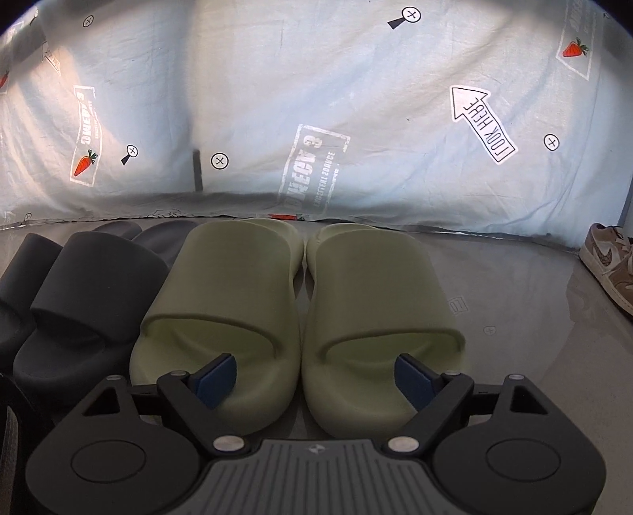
The spot at column 533, row 222 lies at roughly 39.7 cm from the camera.
Seen from the camera, the spot at column 555, row 193 lies at a depth of 36.0 cm.
The estimated depth of the spot at column 102, row 88 from the camera is 33.2 cm.
The estimated depth of the spot at column 202, row 216 from the camera is 42.4 cm.
